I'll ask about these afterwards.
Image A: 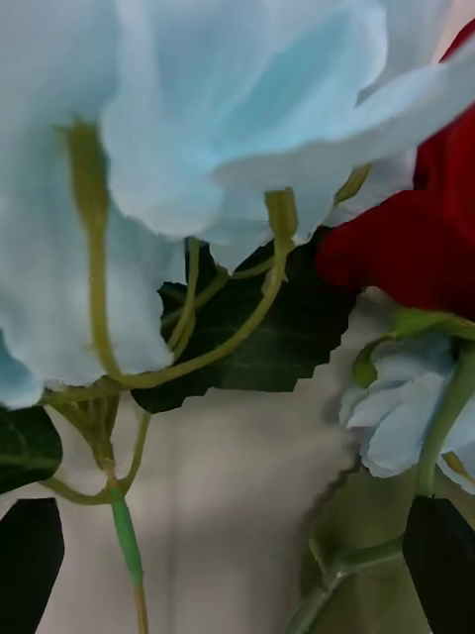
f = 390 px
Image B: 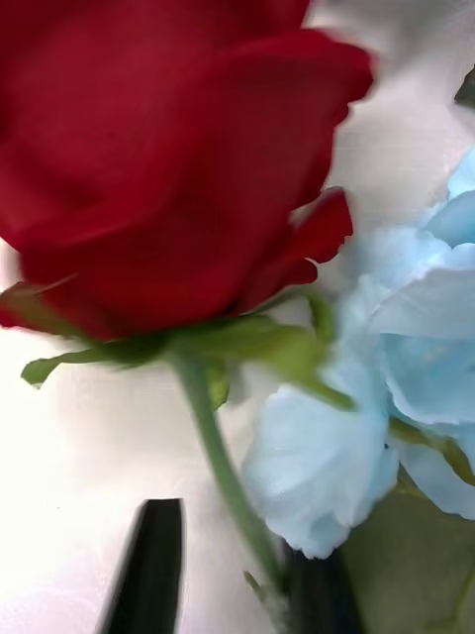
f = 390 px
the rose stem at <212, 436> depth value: 0.12 m
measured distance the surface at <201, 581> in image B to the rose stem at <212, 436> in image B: 0.05 m
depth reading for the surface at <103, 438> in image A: 0.12 m
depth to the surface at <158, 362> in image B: 0.12 m
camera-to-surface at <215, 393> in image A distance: 0.12 m
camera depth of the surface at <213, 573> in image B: 0.13 m
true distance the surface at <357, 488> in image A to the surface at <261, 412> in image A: 0.04 m
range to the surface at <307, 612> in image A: 0.13 m
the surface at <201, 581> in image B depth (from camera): 0.13 m
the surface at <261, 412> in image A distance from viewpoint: 0.13 m
